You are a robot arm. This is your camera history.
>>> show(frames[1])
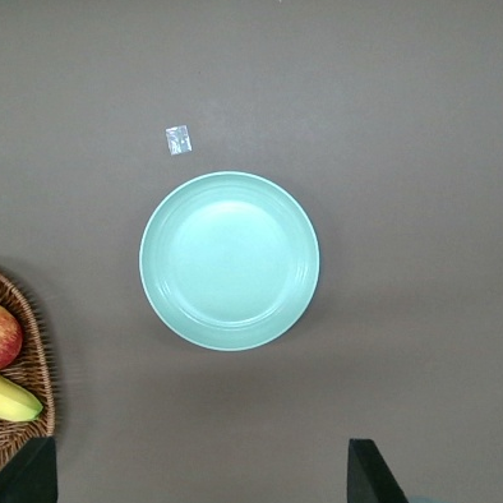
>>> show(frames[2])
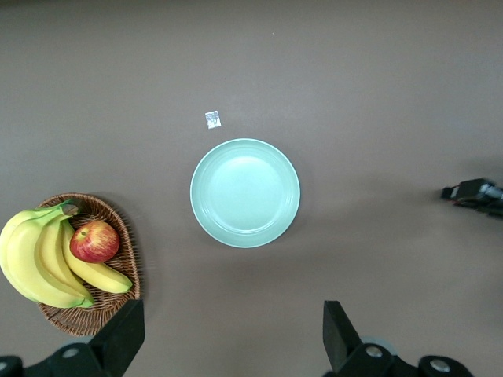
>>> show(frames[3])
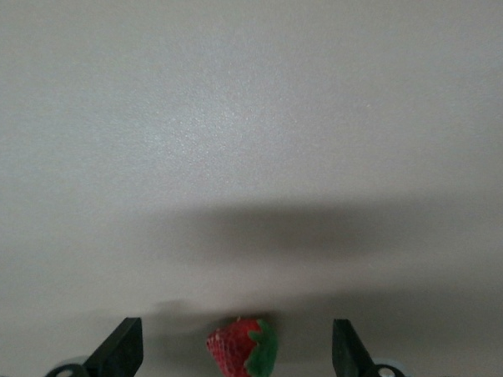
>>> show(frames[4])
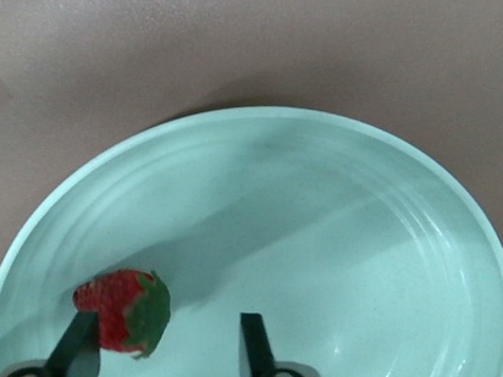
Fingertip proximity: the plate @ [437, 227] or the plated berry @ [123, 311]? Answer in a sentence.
The plated berry sits closer.
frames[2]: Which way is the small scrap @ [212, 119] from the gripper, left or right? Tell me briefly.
Left, as far as I can tell.
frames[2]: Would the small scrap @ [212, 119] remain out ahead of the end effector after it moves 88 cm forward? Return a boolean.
False
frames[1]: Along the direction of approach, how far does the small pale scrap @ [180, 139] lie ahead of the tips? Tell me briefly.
40.7 cm ahead.
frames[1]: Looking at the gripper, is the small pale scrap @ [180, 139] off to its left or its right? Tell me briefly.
The small pale scrap @ [180, 139]? left.
